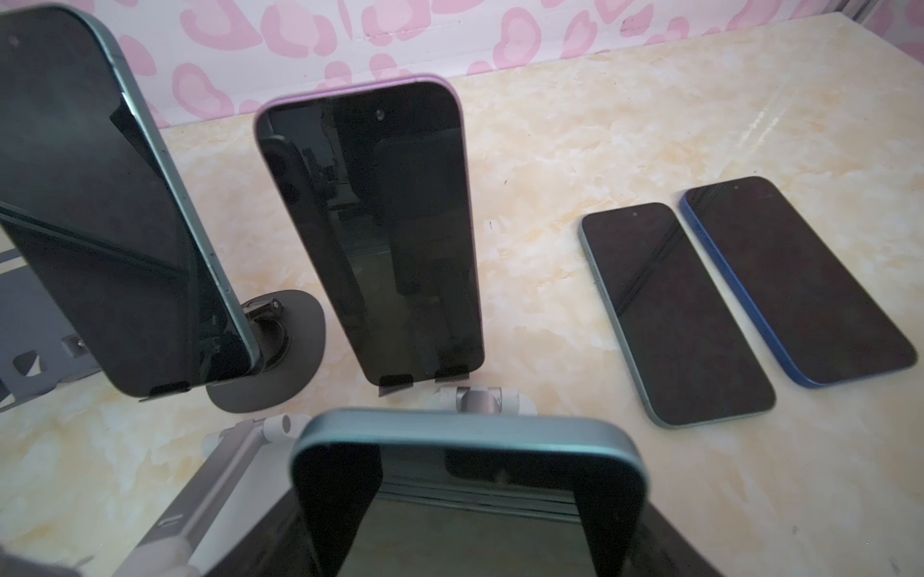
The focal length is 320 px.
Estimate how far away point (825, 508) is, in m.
0.16
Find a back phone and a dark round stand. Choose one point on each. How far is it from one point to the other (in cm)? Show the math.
Back phone: at (700, 379), depth ≈ 18.8 cm
Dark round stand: at (290, 339), depth ≈ 22.7 cm
Offset across the image ≈ 25.9 cm
Depth offset = 22.7 − 18.8 = 3.9 cm
Straight-line distance = √(offset across the image² + depth offset²) = √(25.9² + 3.9²) = 26.2 cm
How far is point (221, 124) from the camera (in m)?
0.37
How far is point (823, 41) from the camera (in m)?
0.35
